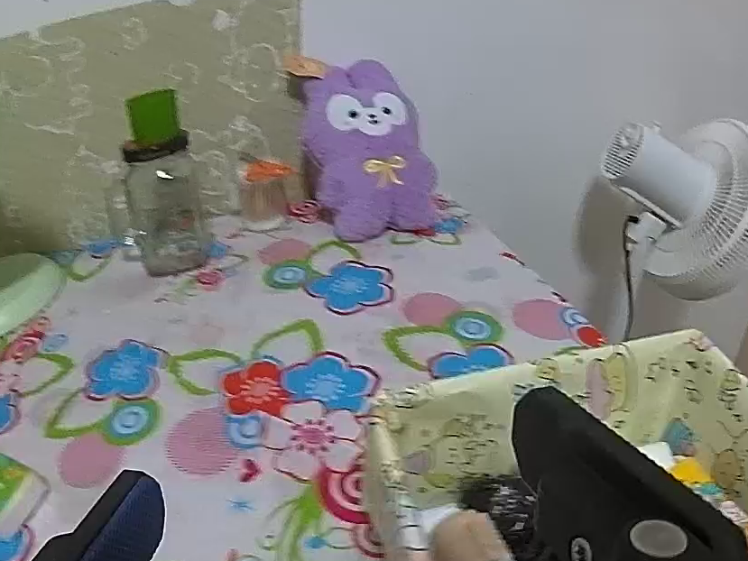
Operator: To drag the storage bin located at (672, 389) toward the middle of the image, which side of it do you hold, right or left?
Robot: left
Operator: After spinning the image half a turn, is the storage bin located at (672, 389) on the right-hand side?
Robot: no
